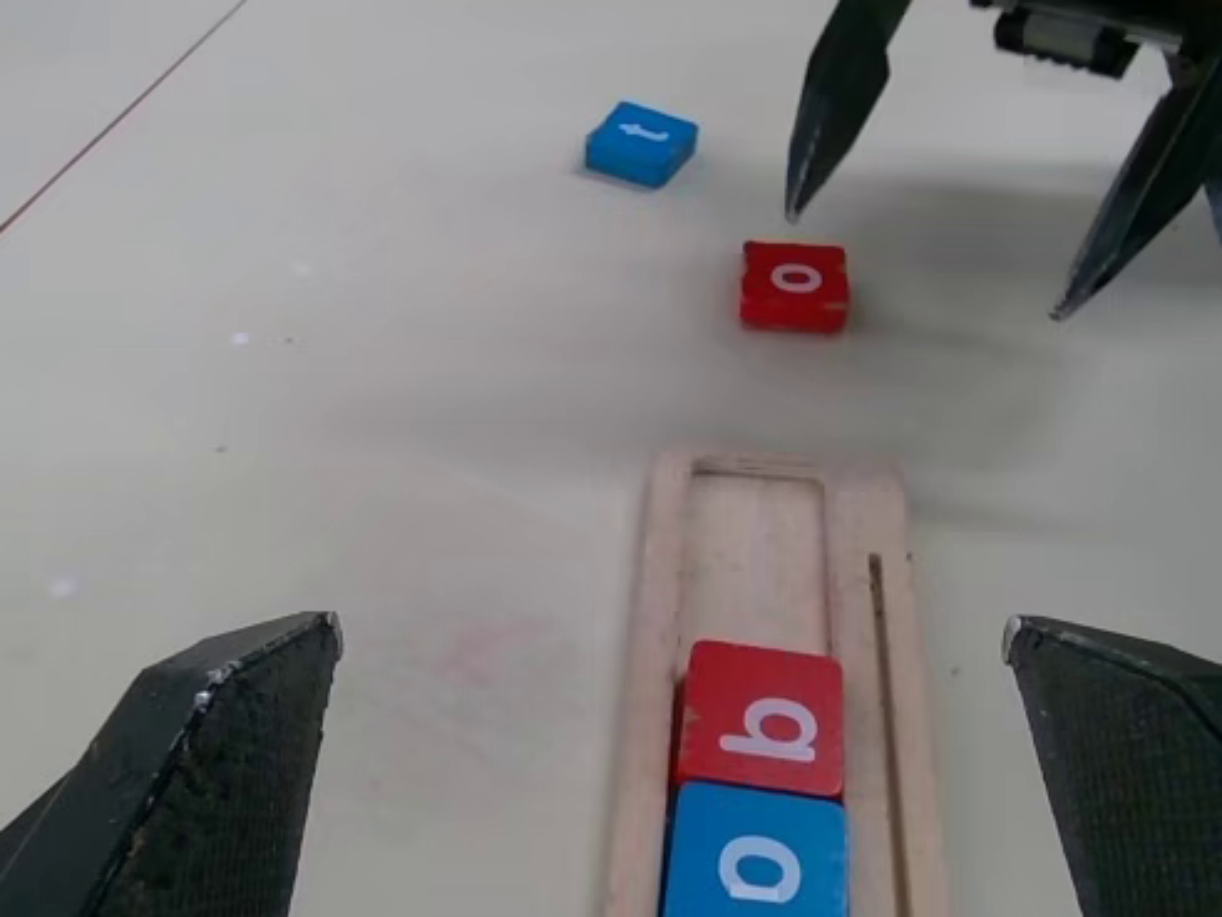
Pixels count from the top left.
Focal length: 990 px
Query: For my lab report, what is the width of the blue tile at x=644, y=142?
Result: 3.2 centimeters.
